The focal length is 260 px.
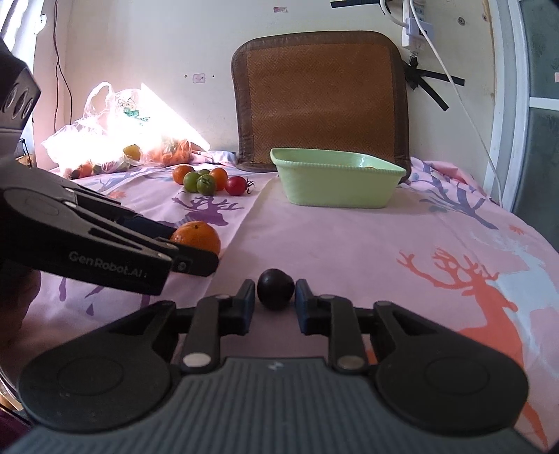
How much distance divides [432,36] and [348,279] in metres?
0.545

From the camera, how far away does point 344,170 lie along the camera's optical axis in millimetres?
273

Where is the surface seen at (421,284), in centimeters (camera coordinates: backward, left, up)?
(-17.0, -11.2, -4.6)

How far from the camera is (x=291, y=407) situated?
4.0cm

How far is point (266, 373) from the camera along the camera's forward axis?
0.050 m

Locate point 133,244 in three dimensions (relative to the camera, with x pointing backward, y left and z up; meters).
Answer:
(-0.100, 0.060, -0.009)

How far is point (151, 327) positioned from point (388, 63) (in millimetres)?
597

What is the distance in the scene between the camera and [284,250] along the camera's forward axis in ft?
0.700

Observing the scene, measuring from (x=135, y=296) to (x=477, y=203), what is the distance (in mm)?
493

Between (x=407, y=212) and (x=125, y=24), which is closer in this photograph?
(x=407, y=212)

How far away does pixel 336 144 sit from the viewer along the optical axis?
0.532 m

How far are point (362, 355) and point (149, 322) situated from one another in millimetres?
64

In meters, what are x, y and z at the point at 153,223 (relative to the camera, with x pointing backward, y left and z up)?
(-0.177, 0.088, 0.000)

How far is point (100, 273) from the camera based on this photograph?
3.26 inches

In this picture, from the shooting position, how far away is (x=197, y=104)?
1.885 ft

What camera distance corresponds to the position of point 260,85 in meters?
0.520

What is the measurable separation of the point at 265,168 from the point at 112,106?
40.3cm

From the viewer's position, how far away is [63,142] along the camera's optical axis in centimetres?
43.1

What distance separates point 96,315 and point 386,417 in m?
0.166

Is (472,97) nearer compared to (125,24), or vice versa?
(472,97)

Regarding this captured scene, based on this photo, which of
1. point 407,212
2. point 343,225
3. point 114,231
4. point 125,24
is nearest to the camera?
point 114,231

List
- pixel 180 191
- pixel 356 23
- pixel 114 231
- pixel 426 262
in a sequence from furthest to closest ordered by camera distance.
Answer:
1. pixel 356 23
2. pixel 180 191
3. pixel 426 262
4. pixel 114 231

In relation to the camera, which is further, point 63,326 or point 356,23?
point 356,23
